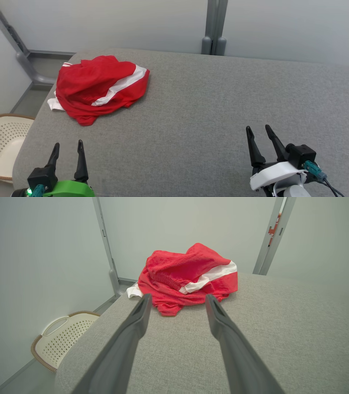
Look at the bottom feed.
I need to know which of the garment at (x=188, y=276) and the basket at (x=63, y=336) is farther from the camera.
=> The basket.
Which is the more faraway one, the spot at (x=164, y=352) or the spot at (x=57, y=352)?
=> The spot at (x=57, y=352).
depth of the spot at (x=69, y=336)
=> 59.1 cm.
